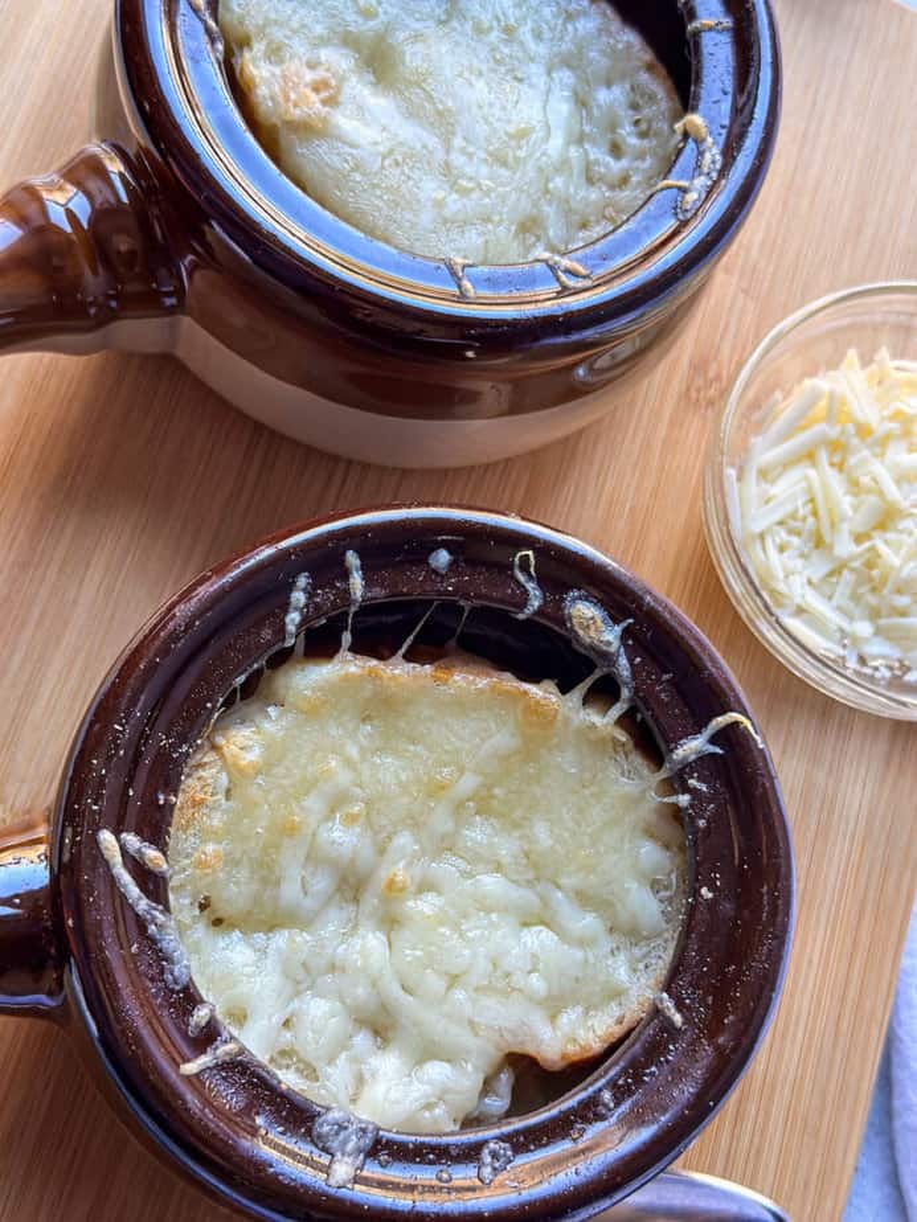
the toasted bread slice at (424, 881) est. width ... 8.2cm
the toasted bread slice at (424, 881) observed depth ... 36.1cm
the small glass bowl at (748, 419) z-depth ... 43.0cm
